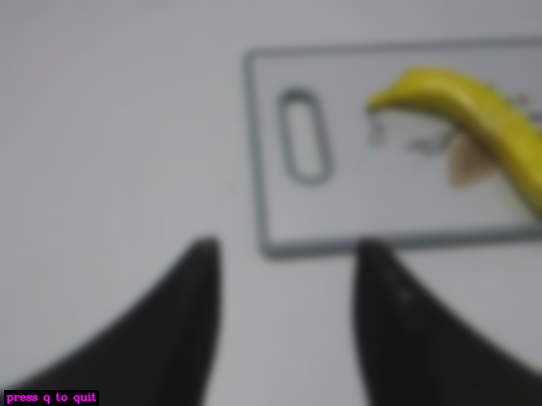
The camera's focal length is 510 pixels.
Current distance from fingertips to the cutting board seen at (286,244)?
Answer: The fingertips are 26.4 centimetres from the cutting board seen at (286,244).
